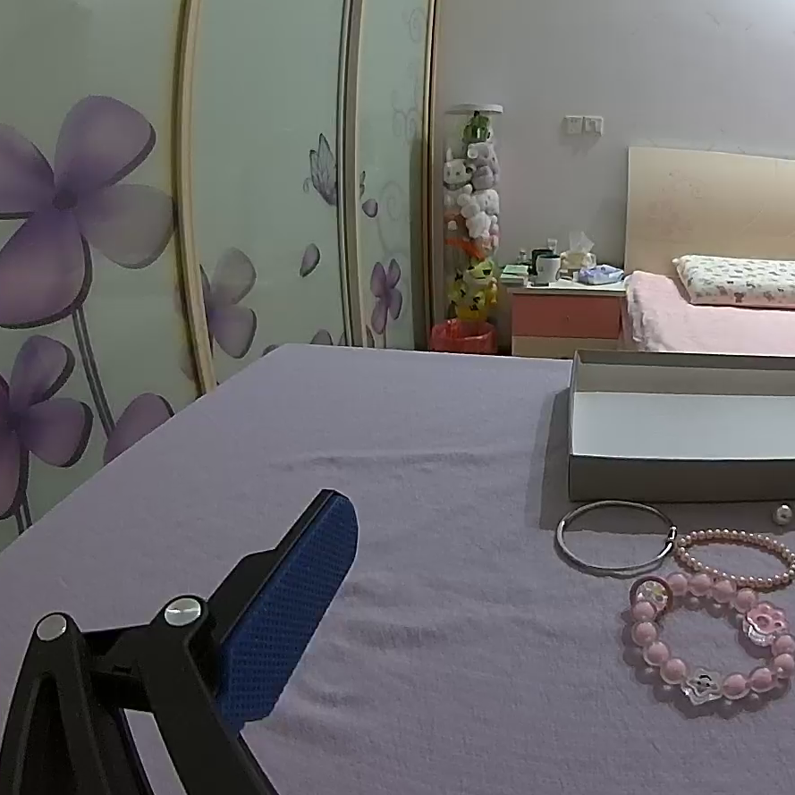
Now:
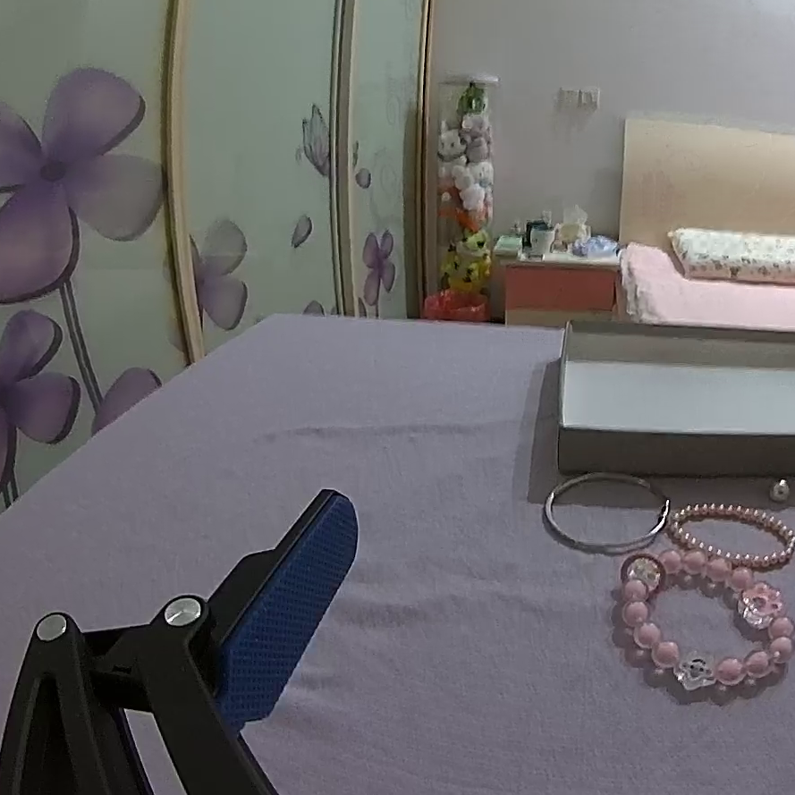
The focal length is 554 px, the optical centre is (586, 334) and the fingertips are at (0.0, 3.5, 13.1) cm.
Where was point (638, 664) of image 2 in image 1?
[647, 682]
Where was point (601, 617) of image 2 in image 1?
[612, 637]
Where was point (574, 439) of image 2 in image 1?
[583, 467]
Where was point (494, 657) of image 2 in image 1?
[509, 676]
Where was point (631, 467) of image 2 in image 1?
[640, 494]
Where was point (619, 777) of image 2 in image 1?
[632, 785]
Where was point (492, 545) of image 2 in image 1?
[505, 570]
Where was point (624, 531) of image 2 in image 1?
[633, 555]
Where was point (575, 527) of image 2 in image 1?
[586, 552]
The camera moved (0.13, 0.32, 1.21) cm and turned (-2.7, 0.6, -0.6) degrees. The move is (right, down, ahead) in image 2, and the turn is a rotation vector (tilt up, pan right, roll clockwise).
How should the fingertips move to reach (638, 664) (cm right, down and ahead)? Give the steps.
Same point in image 1: (647, 682)
Lens distortion: too large to triangulate
Depth by eye ≈ 20.4 cm
Right of the camera ≈ 2.2 cm
Down from the camera ≈ 14.0 cm
From the fingertips = (right, down, depth) - fingertips = (2.2, 14.0, 20.4) - (0.0, 3.5, 13.1) = (2.2, 10.5, 7.3) cm
Is that point where the fingertips would close? no
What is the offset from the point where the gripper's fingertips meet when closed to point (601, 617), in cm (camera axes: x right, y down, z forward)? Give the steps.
Same point in image 1: (612, 637)
Lens distortion: too large to triangulate
Depth by eye ≈ 23.0 cm
Right of the camera ≈ 0.7 cm
Down from the camera ≈ 13.0 cm
From the fingertips = (right, down, depth) - fingertips = (0.7, 13.0, 23.0) - (0.0, 3.5, 13.1) = (0.7, 9.5, 9.9) cm
Is that point where the fingertips would close? no
